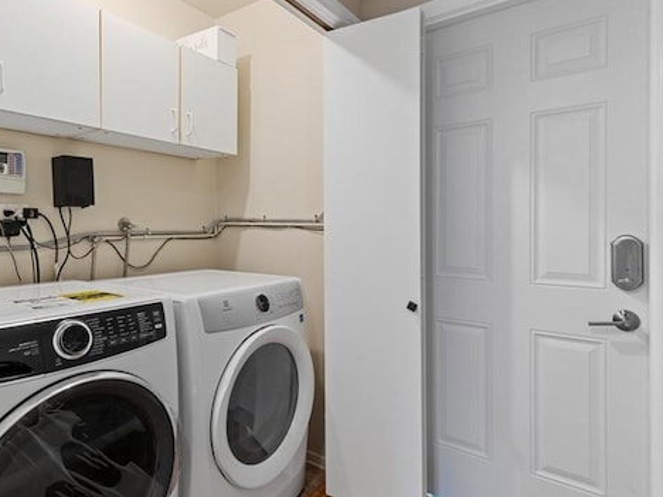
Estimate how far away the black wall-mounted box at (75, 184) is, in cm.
177.7
